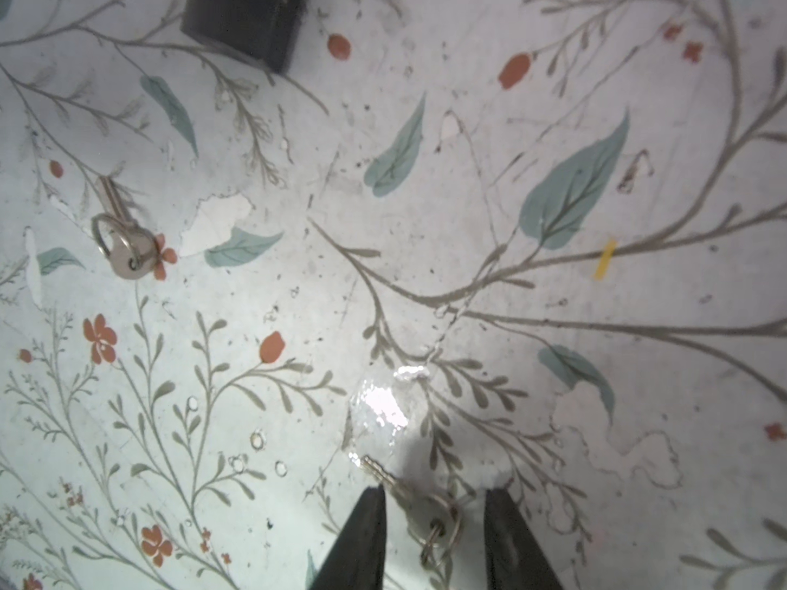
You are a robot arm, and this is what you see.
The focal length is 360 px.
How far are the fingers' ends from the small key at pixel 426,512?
approx 1.0 cm

